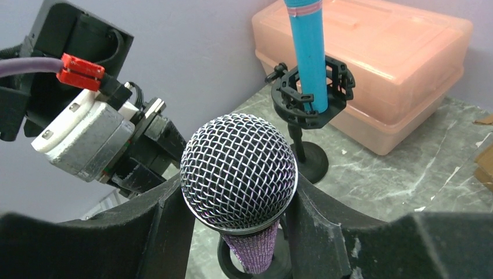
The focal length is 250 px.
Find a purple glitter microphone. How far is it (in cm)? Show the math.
Location: (238, 168)
Edge pixels: (198, 130), (278, 220)
Apparent size = sqrt((278 - 198)^2 + (220 - 130)^2) = 120 px
True size: about 5.1 cm
Distance from the camera = focal length * true size / apparent size = 250 * 5.1 / 120 = 10.6 cm
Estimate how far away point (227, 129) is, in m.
0.105
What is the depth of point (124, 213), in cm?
7.6
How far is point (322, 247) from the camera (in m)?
0.070
